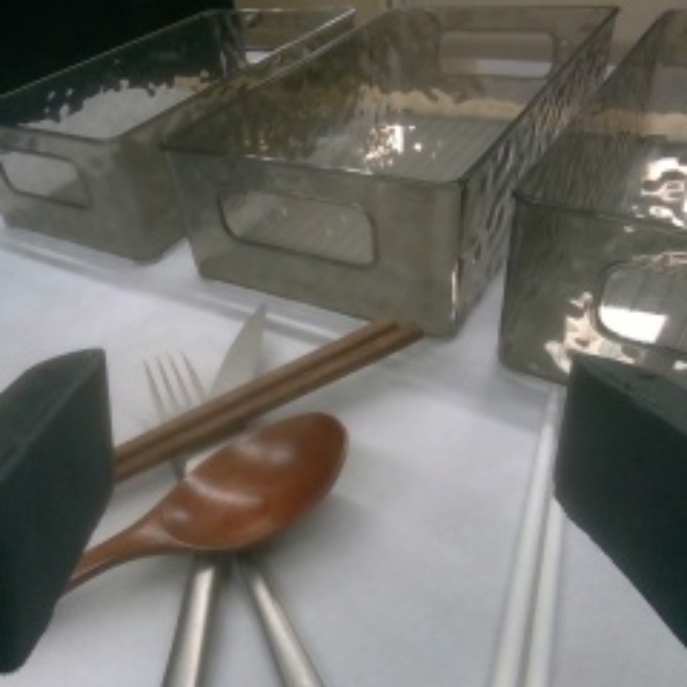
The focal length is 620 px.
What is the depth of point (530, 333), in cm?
23.7
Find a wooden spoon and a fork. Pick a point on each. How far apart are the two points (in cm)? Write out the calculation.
Wooden spoon: at (267, 476), depth ~ 19.7 cm
Fork: at (178, 393), depth ~ 27.7 cm
Difference across the image ~ 4.5 cm
Depth difference = 27.7 - 19.7 = 8.0 cm
Straight-line distance = sqrt(difference across the image**2 + depth difference**2) = sqrt(4.5**2 + 8.0**2) = 9.2 cm
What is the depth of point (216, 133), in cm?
34.0
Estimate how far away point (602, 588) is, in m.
0.18
